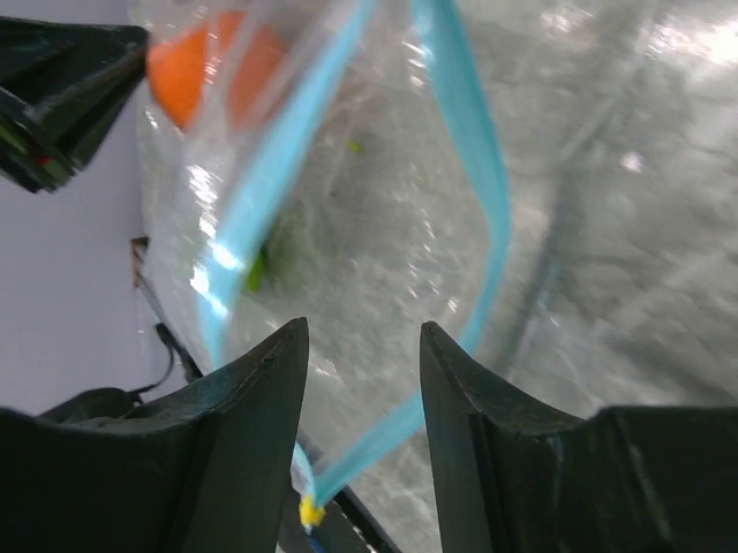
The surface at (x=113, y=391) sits 381 millimetres from the camera.
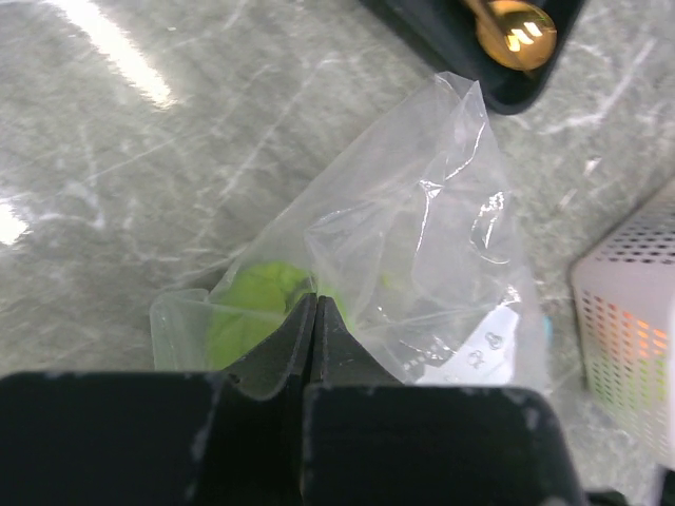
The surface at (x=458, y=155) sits 279 millimetres from the camera.
